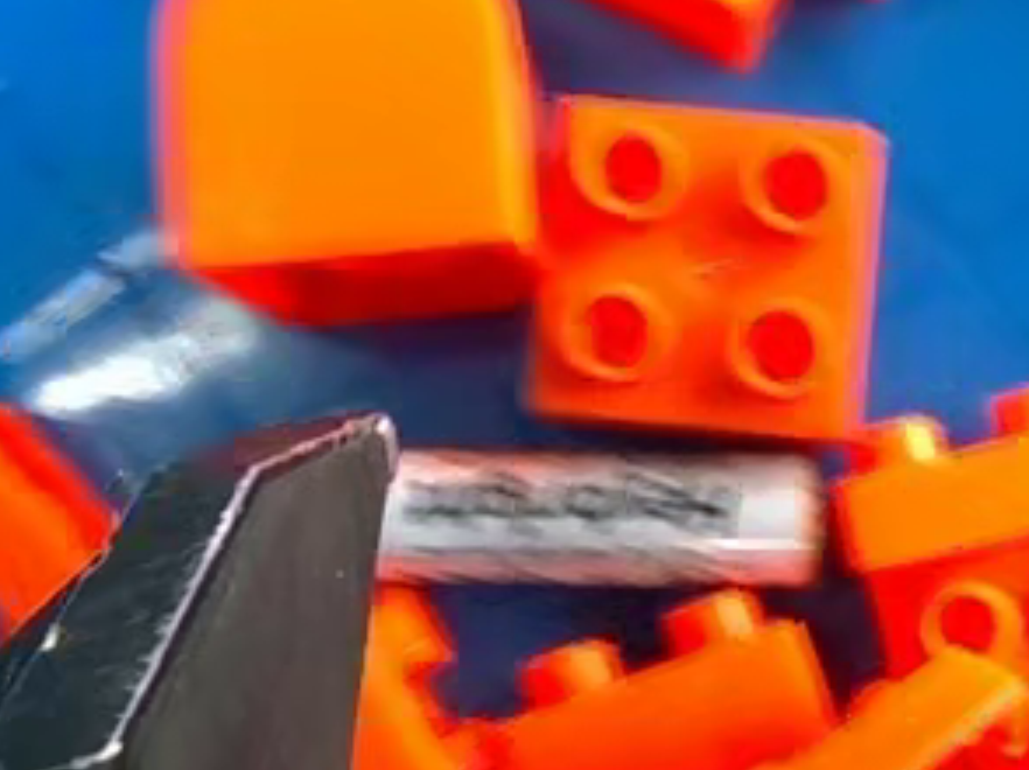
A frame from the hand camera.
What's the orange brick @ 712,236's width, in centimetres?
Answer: 3.2 centimetres.
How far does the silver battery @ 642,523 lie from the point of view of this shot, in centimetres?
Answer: 13.6 centimetres.
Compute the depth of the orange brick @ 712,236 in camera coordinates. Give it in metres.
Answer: 0.135 metres.
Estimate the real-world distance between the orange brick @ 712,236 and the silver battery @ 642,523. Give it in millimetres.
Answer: 29 millimetres.
